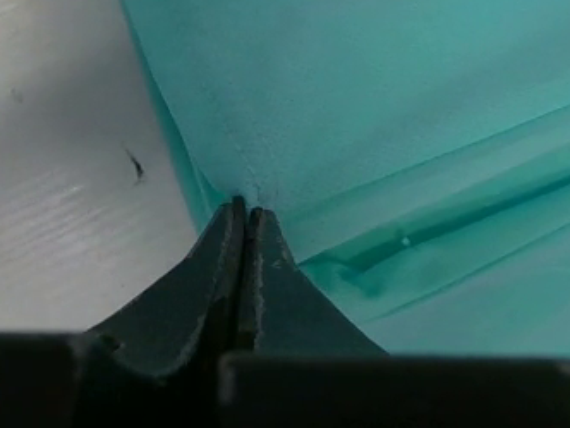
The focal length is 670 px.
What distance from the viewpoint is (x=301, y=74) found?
0.677 ft

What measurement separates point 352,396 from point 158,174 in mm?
183

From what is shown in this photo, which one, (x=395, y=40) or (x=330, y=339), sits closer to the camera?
(x=330, y=339)

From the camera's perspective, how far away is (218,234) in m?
0.124

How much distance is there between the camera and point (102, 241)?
8.40 inches

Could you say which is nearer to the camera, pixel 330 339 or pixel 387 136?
pixel 330 339

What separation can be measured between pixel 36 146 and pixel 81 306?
0.055 metres

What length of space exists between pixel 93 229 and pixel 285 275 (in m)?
0.123

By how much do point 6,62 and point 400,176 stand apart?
0.420ft

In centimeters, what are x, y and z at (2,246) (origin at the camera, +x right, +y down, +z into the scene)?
(-8.6, 1.0, 20.5)

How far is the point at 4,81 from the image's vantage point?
186mm

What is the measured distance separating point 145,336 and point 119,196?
5.30 inches

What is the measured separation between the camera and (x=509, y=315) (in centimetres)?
26.4

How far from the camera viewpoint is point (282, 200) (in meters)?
0.213

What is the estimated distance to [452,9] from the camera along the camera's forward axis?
0.699 ft

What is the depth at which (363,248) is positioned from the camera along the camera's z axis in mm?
233

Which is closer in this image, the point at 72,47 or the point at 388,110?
the point at 72,47

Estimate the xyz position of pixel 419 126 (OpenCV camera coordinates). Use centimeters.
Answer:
(4.5, -2.9, 22.2)

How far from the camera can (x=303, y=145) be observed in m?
0.212

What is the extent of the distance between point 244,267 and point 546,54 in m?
0.165

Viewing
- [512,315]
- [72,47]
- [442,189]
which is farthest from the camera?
[512,315]

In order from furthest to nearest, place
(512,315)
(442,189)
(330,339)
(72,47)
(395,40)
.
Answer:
(512,315)
(442,189)
(395,40)
(72,47)
(330,339)

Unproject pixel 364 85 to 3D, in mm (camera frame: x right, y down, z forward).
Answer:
(26, -41, 213)
